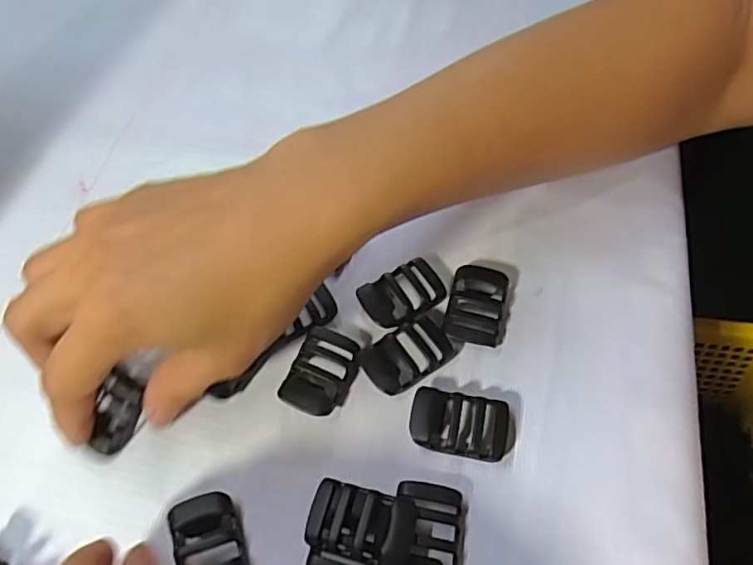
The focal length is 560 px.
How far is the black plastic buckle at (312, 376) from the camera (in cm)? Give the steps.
Edges: (342, 334), (302, 412)
Actual size ≈ 3.8 cm
Size in pixels = sqrt((342 - 302)^2 + (412 - 334)^2) = 88 px
Depth = focal length * actual size / size in pixels = 560 * 3.8 / 88 = 24.2 cm
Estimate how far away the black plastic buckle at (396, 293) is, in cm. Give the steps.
Edges: (365, 313), (438, 274)
Actual size ≈ 3.8 cm
Size in pixels = sqrt((438 - 365)^2 + (313 - 274)^2) = 83 px
Depth = focal length * actual size / size in pixels = 560 * 3.8 / 83 = 25.6 cm
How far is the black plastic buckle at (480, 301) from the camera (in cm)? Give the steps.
Edges: (476, 264), (476, 344)
Actual size ≈ 3.6 cm
Size in pixels = 344 - 264 = 80 px
Depth = focal length * actual size / size in pixels = 560 * 3.6 / 80 = 25.2 cm
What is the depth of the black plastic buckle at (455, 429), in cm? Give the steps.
Edges: (410, 414), (514, 435)
Actual size ≈ 4.3 cm
Size in pixels = sqrt((514 - 410)^2 + (435 - 414)^2) = 106 px
Depth = focal length * actual size / size in pixels = 560 * 4.3 / 106 = 22.7 cm
